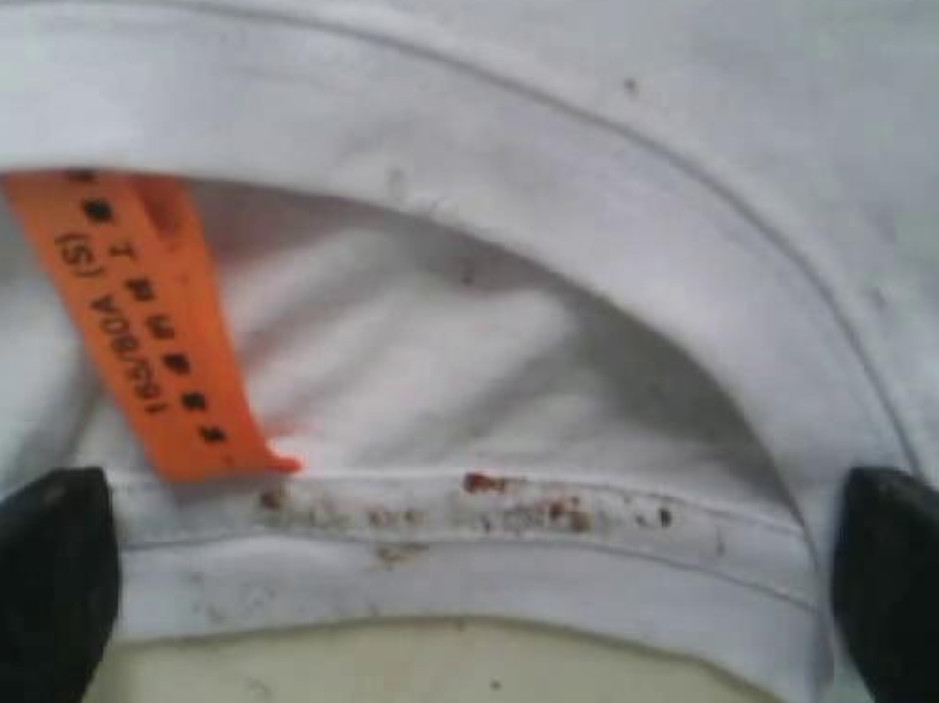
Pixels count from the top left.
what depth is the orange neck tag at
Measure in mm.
104 mm.
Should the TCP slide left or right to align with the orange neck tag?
Left.
